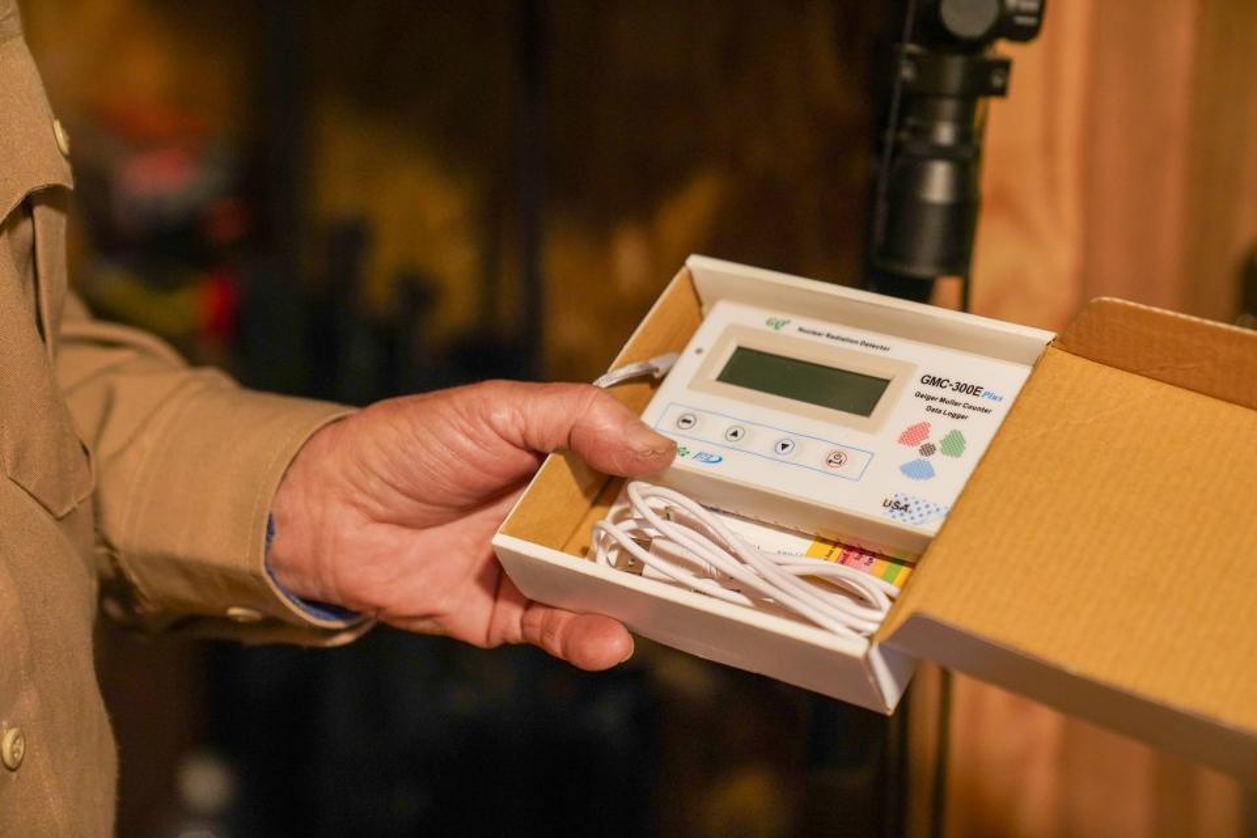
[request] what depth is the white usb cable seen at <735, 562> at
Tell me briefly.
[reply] It's about 662 millimeters away.
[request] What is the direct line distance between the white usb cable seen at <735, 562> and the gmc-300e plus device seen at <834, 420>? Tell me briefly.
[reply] Close to 73 millimeters.
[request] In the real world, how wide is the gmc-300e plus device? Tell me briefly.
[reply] 90 millimeters, roughly.
